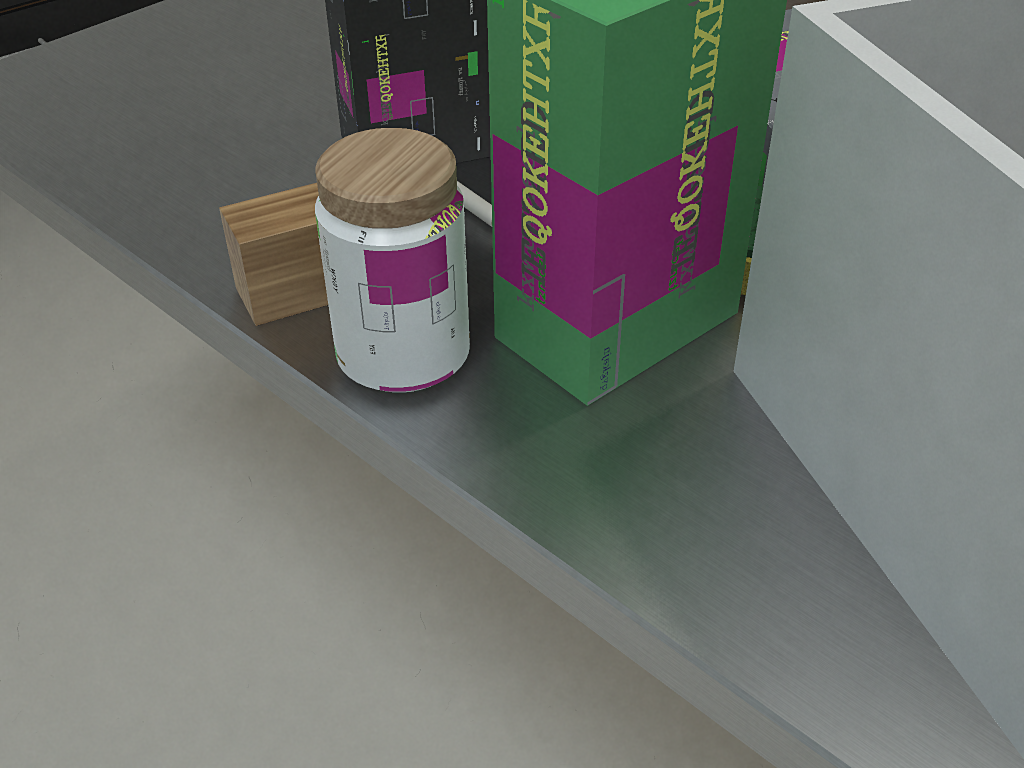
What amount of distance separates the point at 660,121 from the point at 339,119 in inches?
11.37

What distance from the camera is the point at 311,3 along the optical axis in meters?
0.812

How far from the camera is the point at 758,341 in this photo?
48.4cm

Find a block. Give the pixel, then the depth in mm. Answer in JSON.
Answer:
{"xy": [276, 253], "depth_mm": 521}

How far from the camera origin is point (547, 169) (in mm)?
442

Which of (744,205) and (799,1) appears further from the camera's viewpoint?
(799,1)

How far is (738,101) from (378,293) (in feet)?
0.534

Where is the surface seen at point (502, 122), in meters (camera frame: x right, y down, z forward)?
(-0.004, -0.103, 0.451)

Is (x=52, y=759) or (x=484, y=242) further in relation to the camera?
(x=52, y=759)

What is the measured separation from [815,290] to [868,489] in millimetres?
77

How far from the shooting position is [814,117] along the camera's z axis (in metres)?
0.403

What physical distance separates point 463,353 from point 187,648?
768 millimetres

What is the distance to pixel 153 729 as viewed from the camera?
1.085 meters

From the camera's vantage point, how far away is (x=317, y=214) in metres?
0.461

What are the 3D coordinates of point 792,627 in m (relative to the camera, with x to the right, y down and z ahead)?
(0.101, 0.087, 0.410)

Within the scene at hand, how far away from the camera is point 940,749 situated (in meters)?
0.374

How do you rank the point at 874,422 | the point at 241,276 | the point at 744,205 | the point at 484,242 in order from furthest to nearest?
1. the point at 484,242
2. the point at 241,276
3. the point at 744,205
4. the point at 874,422

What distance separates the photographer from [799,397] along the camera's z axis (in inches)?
18.13
